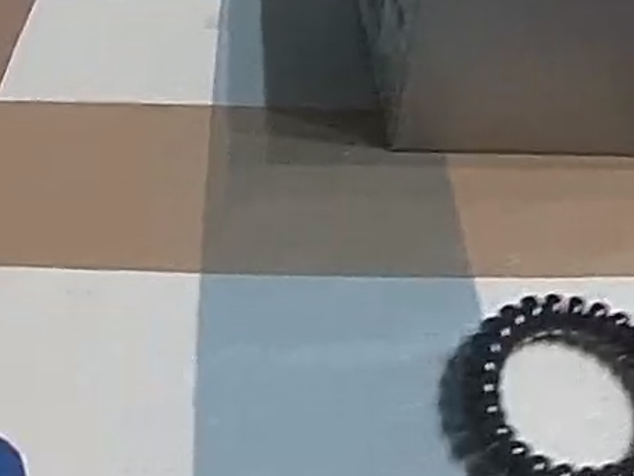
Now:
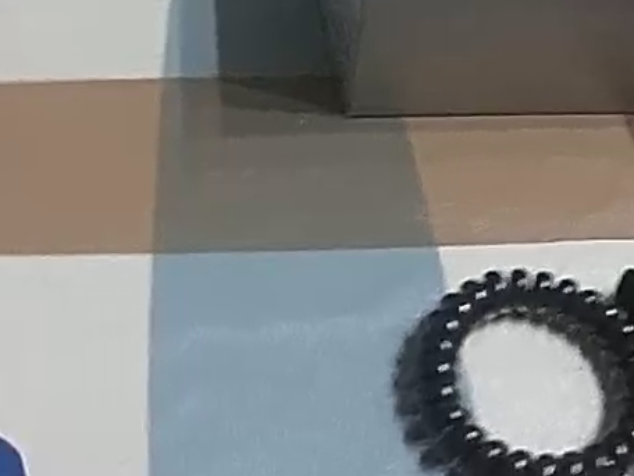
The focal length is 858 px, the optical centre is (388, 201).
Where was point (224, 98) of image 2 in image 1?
[271, 126]
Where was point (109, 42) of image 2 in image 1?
[158, 67]
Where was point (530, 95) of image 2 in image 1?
[565, 135]
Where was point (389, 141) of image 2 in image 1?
[430, 175]
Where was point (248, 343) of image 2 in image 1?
[290, 361]
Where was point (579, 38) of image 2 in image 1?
[614, 82]
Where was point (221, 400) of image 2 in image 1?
[264, 414]
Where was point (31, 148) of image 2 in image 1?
[81, 166]
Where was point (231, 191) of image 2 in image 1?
[276, 216]
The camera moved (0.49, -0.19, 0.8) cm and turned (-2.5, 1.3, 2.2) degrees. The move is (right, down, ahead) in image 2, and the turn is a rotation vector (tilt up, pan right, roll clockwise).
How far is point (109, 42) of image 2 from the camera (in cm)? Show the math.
Match in image 1: (158, 67)
Lens distortion: too large to triangulate
Depth by eye ≈ 23.3 cm
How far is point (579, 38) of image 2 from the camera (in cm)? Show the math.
Match in image 1: (614, 82)
Lens distortion: too large to triangulate
Depth by eye ≈ 21.7 cm
